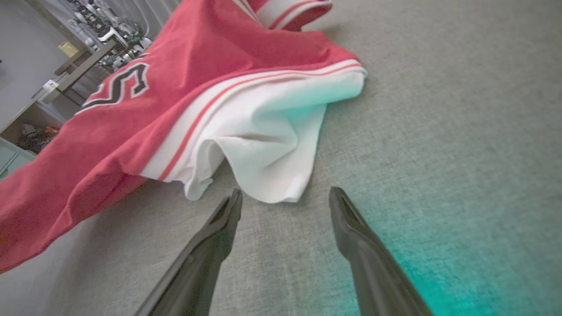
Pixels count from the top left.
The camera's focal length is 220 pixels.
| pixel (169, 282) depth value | 6.1 centimeters |
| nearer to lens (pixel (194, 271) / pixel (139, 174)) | pixel (194, 271) |
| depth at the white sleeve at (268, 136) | 12.3 centimeters |
